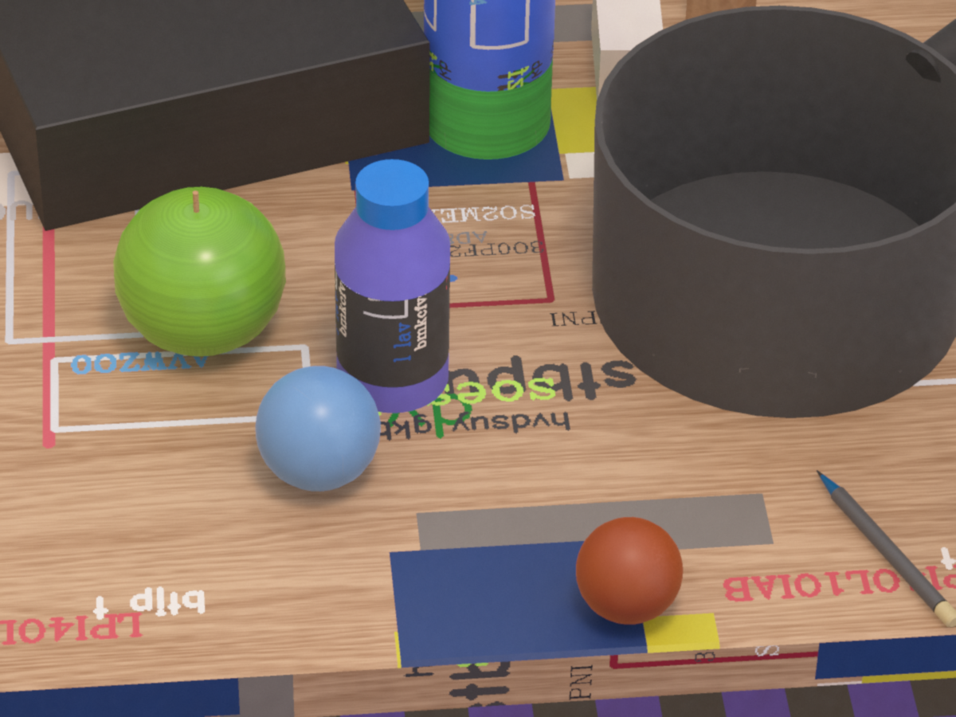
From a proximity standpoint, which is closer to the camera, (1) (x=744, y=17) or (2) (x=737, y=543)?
(2) (x=737, y=543)

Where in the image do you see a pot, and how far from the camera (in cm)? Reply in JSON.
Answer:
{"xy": [782, 174], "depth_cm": 155.7}

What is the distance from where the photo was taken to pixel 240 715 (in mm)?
1346

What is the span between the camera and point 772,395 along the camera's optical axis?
1.434m

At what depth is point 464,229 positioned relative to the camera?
5.025 ft

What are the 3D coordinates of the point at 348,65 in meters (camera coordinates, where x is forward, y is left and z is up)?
(1.528, 0.059, 0.133)

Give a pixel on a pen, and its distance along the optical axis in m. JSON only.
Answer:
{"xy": [891, 552], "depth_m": 1.375}

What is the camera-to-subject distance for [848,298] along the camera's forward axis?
1397mm

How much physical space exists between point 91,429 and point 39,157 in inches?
5.48

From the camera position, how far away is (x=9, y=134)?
1.555m

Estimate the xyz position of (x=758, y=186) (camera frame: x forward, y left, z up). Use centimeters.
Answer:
(155.1, -12.9, 7.9)

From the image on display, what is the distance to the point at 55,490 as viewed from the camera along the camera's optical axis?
1.403 m

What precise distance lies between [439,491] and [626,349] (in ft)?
0.383

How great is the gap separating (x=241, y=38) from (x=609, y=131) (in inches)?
7.17

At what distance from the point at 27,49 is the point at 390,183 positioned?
0.230 metres

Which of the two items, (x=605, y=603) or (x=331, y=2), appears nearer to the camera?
(x=605, y=603)

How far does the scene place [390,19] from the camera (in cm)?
154.8

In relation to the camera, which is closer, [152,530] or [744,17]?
[152,530]

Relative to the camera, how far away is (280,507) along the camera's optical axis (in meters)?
1.398
